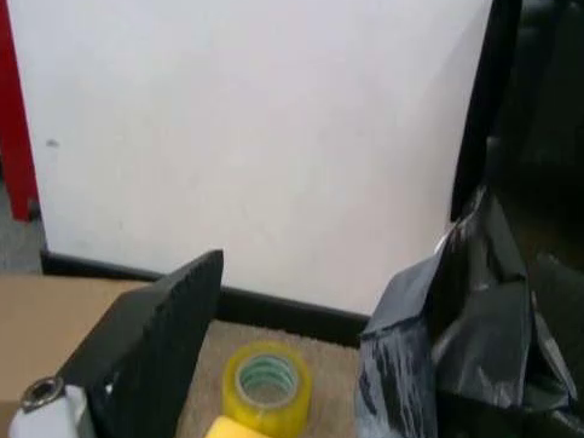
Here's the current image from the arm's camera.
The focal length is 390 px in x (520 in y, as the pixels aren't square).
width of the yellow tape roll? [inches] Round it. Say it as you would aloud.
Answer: five inches
